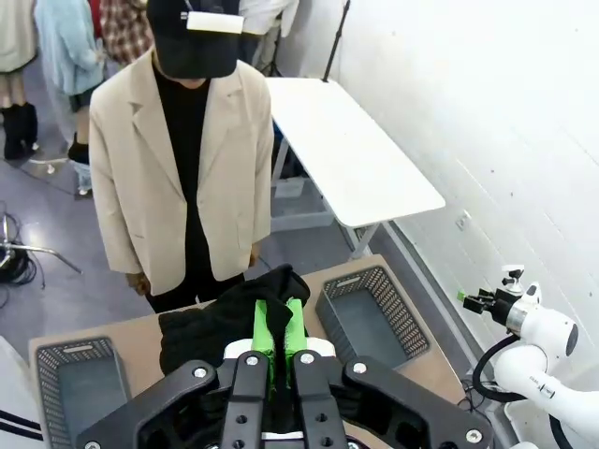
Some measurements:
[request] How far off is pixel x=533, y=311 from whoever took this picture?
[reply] Roughly 60.6 cm
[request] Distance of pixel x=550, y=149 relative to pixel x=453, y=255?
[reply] Roughly 98.1 cm
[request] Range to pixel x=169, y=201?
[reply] Roughly 71.6 cm
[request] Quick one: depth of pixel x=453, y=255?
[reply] Roughly 207.4 cm
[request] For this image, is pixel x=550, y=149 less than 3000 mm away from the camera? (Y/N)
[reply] Y
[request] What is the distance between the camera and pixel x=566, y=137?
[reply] Roughly 120.9 cm
